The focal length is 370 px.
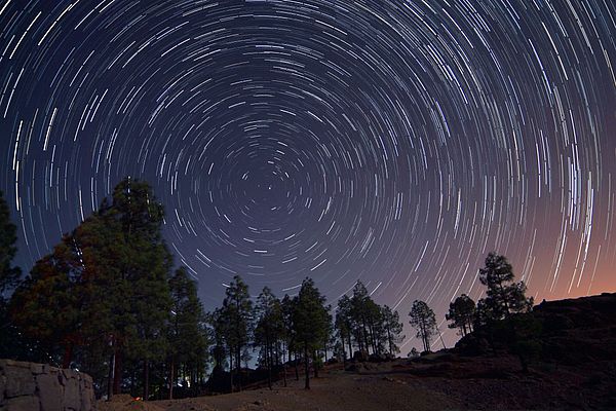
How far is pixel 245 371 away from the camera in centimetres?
6488

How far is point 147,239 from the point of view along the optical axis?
25.8m

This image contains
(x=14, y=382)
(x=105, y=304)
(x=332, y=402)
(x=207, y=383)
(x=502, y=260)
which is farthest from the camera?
(x=207, y=383)

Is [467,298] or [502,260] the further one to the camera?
[467,298]

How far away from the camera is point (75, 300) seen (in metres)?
20.0

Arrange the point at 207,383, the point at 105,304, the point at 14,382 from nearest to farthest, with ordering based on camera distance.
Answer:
the point at 14,382 → the point at 105,304 → the point at 207,383

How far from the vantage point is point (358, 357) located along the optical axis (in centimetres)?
6025

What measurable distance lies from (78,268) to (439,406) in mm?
27656

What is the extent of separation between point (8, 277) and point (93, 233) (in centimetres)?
770

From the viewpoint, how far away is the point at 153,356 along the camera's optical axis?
23.0 m

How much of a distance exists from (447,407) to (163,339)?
870 inches

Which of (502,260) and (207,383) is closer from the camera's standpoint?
(502,260)

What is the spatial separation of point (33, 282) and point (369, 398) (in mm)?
25447

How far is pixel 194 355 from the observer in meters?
33.2

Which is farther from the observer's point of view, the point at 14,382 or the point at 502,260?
the point at 502,260

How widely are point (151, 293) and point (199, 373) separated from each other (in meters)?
37.3

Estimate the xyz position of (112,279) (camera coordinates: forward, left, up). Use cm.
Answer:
(2172, 1157, -440)

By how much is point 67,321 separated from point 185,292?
14.3 m

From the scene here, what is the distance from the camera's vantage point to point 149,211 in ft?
86.6

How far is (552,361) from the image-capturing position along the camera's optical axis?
39.7 metres

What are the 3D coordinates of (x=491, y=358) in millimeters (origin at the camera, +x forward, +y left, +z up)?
(43906, -21919, -18235)

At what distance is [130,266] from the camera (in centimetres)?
2342

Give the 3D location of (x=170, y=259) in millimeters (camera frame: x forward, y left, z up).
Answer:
(28500, 10641, -4185)
